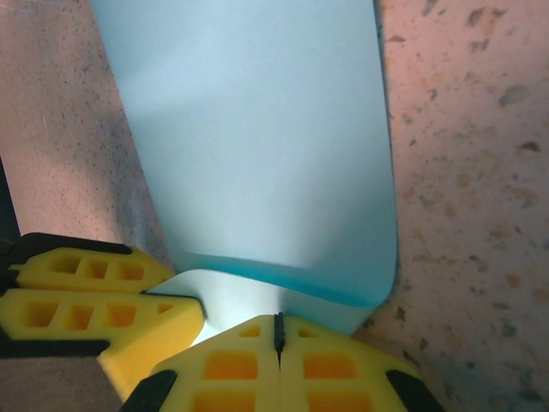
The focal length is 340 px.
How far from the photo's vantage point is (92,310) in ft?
0.36

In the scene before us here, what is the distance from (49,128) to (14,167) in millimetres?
233

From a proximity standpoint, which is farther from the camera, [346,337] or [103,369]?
[103,369]

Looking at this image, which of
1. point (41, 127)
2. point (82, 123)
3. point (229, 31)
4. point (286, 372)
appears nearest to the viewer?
point (286, 372)

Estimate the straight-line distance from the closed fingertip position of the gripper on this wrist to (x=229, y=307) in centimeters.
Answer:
2.9

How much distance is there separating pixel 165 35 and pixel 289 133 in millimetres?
58

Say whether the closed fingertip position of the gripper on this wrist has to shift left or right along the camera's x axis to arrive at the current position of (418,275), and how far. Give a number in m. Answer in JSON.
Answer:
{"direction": "right", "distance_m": 0.027}

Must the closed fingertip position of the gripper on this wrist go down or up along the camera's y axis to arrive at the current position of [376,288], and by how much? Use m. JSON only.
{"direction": "up", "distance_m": 0.017}

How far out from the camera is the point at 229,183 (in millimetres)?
104

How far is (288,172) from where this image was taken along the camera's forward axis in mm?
86

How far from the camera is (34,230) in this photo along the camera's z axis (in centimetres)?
41.8

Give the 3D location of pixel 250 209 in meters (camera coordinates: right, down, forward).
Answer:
(-0.008, 0.000, 0.100)

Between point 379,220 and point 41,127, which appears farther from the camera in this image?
point 41,127

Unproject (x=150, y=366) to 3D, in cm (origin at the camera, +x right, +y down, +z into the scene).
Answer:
(-4.2, 5.3, 11.2)

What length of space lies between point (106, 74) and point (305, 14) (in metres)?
0.12

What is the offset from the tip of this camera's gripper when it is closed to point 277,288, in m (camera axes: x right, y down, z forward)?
(-0.001, -0.012, 0.003)

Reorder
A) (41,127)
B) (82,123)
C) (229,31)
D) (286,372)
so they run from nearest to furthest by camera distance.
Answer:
(286,372) → (229,31) → (82,123) → (41,127)

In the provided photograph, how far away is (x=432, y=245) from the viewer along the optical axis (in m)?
0.06

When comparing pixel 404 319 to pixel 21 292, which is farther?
pixel 21 292

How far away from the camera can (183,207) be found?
12.6 cm

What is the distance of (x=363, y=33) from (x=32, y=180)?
1.329 ft

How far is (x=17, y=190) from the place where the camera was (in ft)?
1.48

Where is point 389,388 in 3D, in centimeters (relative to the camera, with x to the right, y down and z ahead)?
(2.0, 3.1, 5.7)

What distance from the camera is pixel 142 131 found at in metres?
0.13

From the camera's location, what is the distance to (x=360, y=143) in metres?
0.07

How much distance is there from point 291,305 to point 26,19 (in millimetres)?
285

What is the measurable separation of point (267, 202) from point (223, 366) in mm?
43
